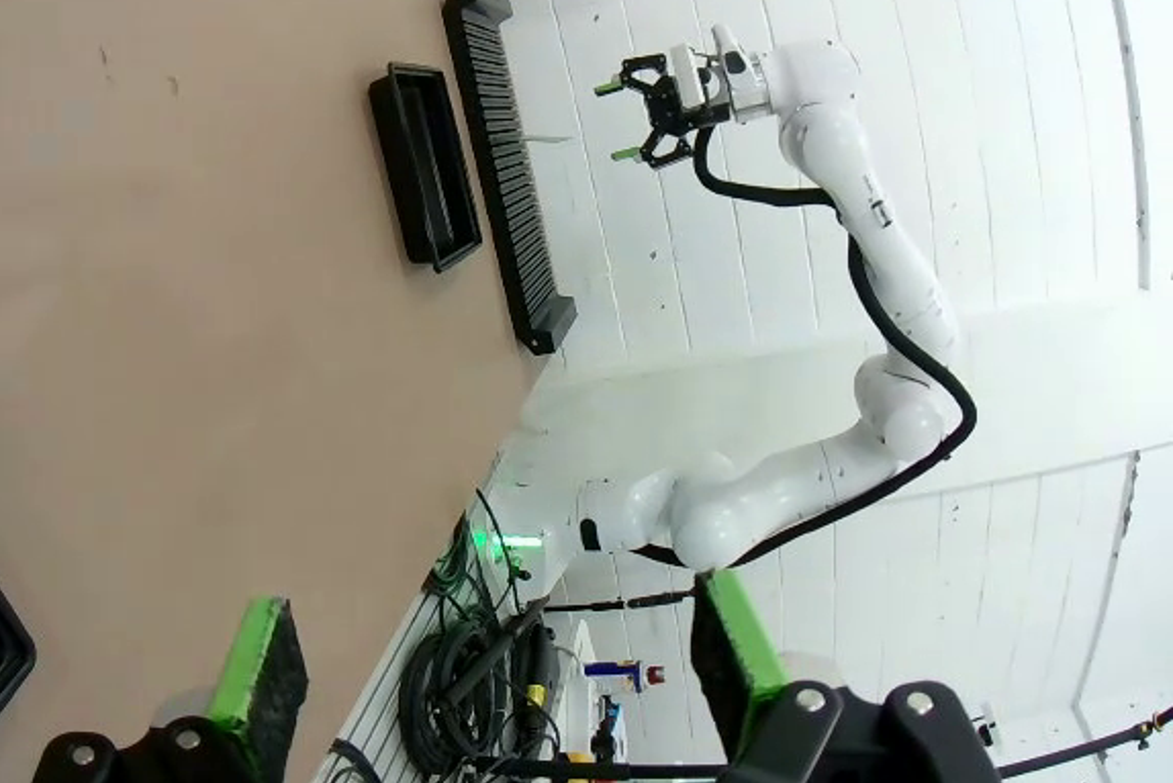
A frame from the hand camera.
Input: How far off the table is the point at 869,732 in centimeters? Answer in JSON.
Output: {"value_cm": 27.9}
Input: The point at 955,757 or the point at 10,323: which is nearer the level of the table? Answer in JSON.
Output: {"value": "point at 10,323"}
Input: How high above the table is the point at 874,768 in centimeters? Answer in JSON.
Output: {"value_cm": 27.9}
